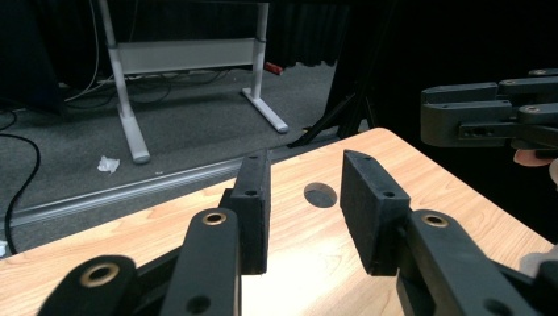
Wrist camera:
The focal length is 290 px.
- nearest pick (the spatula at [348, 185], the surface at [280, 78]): not in view
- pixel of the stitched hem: not visible
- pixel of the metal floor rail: [132, 188]
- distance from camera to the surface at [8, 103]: 1.4 m
